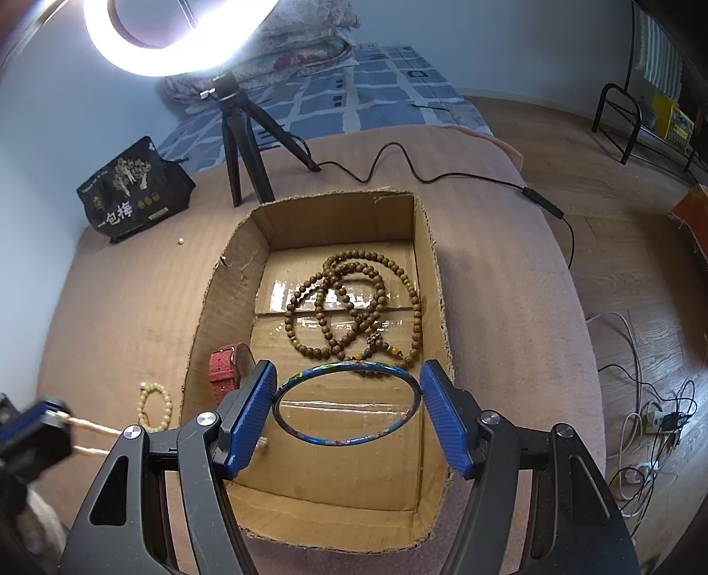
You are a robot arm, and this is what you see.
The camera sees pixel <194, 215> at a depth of 37.1 cm.
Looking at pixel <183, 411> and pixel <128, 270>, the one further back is pixel <128, 270>.
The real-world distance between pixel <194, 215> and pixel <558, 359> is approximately 50.4 cm.
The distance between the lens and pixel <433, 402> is 9.5 cm.
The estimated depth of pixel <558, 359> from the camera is 18.2 cm.
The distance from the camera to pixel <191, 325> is 26.5 cm.
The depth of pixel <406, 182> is 31.0 cm.
